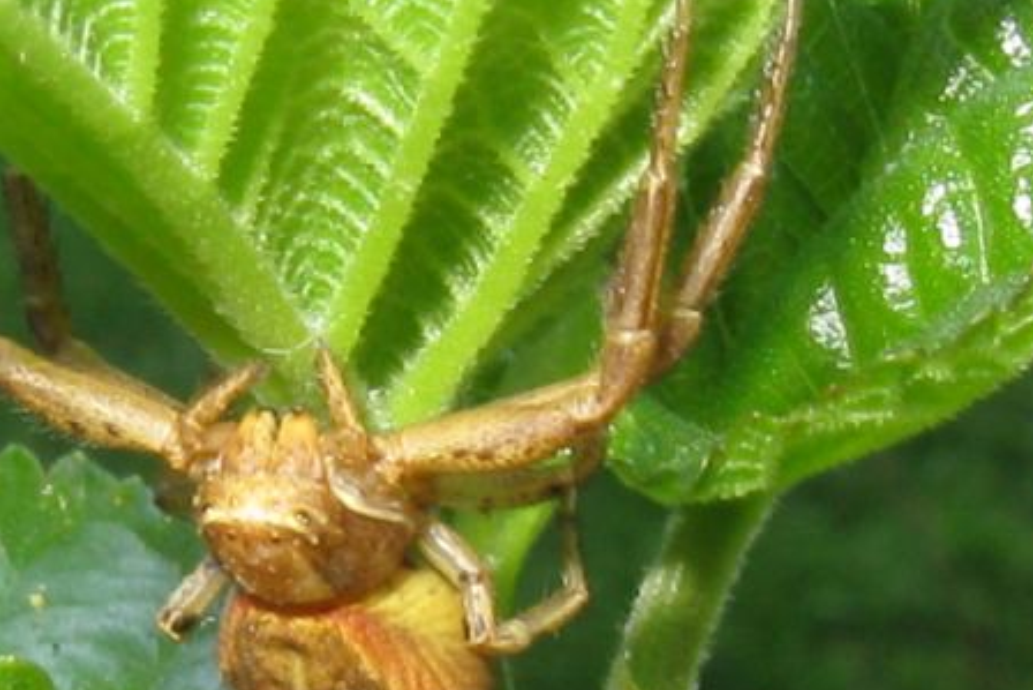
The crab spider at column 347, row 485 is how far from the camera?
9.4 cm.
